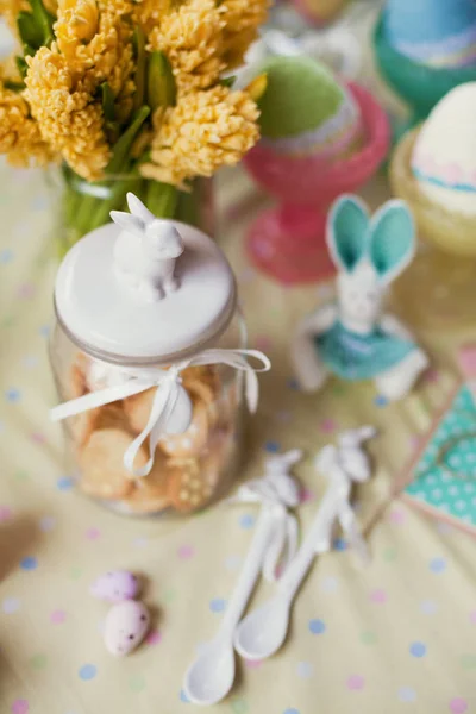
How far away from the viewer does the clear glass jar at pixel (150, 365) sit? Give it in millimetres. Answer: 575mm
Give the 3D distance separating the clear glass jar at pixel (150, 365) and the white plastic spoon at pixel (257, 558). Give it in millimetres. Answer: 124mm
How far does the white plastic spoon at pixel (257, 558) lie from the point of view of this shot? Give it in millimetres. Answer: 632mm
